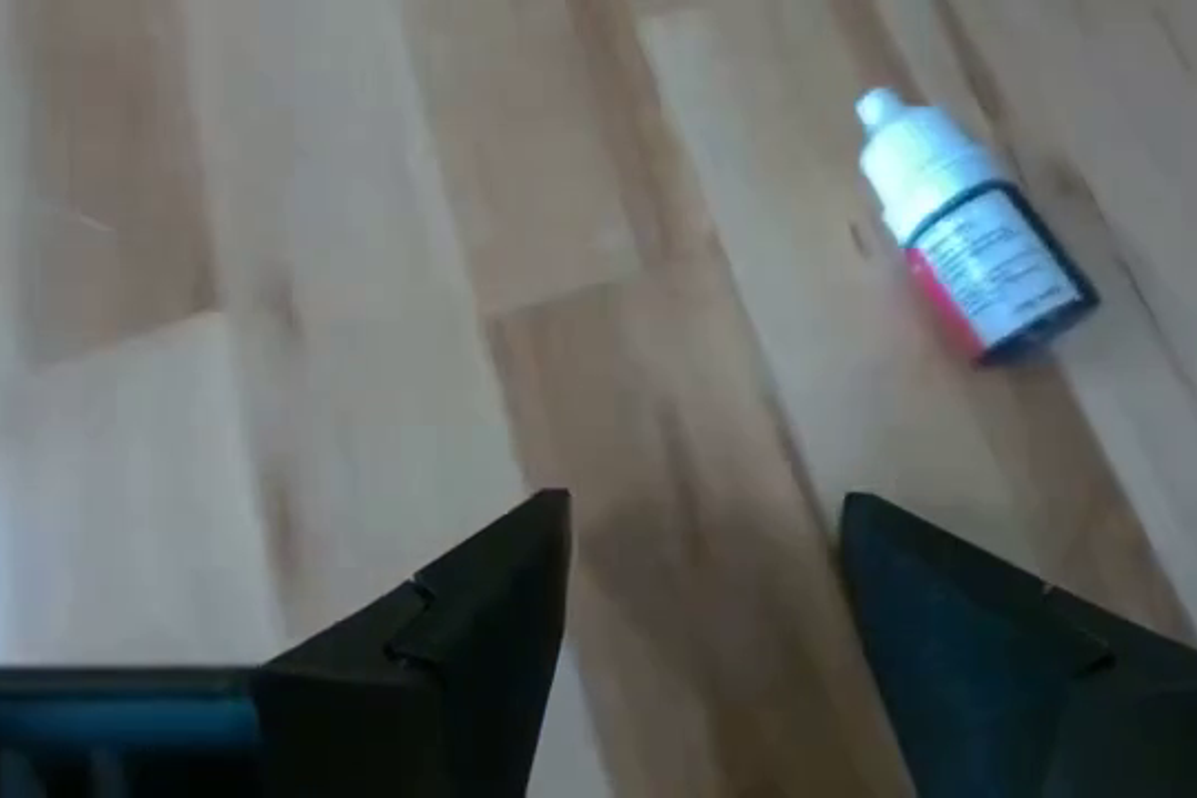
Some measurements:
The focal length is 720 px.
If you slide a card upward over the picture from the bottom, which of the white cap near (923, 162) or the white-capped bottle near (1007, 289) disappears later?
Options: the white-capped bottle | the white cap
the white cap
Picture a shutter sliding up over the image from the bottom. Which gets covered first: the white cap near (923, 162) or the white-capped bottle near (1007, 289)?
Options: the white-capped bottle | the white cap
the white-capped bottle
